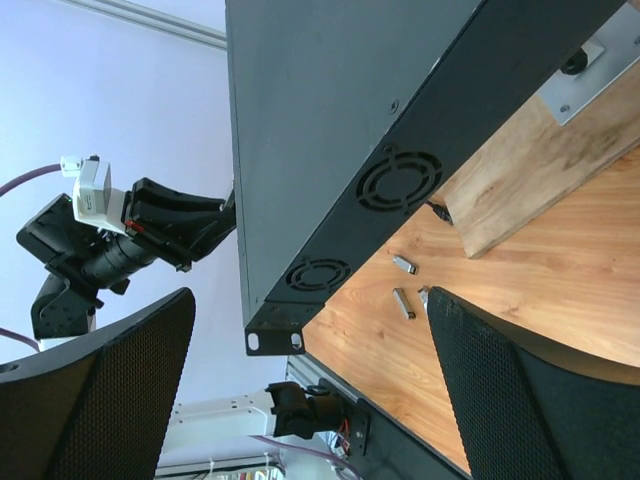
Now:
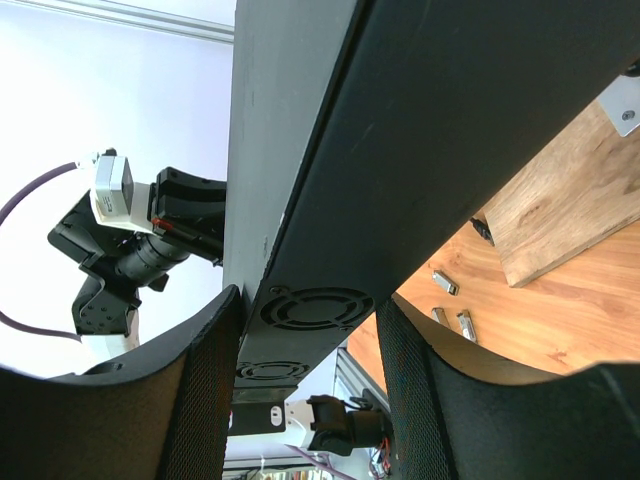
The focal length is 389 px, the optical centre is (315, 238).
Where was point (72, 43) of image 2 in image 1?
[23, 17]
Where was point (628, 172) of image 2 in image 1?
[565, 153]
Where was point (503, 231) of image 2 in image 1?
[461, 211]
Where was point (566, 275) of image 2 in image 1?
[516, 243]
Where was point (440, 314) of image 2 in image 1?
[400, 294]
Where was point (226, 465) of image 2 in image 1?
[172, 470]
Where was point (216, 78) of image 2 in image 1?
[178, 72]
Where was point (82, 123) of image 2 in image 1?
[30, 102]
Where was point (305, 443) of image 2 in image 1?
[269, 429]
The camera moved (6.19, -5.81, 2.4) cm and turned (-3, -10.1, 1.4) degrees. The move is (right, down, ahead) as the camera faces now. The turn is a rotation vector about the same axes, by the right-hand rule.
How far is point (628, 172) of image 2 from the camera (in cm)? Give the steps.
Same point in image 1: (565, 153)
Lens distortion: small
Without the rotation = (565, 153) rotated by (3, 10.1, -1.4) degrees = (678, 109)
Disparity in y = 109 - 172 = -63 px
Pixels from centre = 109 - 238 = -129 px
Depth = (focal length · move down - pixels from centre · move ahead) / disparity = (389 · (-5.81) - (-129) · 2.4) / (-63) = (-2260.09 - (-309.6)) / (-63) = -1950.49 / (-63) = 31.0 cm
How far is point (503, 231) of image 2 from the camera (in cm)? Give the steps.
Same point in image 1: (461, 211)
Lens distortion: small
Without the rotation = (461, 211) rotated by (3, 10.1, -1.4) degrees = (546, 182)
Disparity in y = 182 - 231 = -49 px
Pixels from centre = 182 - 238 = -56 px
Depth = (focal length · move down - pixels from centre · move ahead) / disparity = (389 · (-5.81) - (-56) · 2.4) / (-49) = (-2260.09 - (-134.4)) / (-49) = -2125.69 / (-49) = 43.4 cm
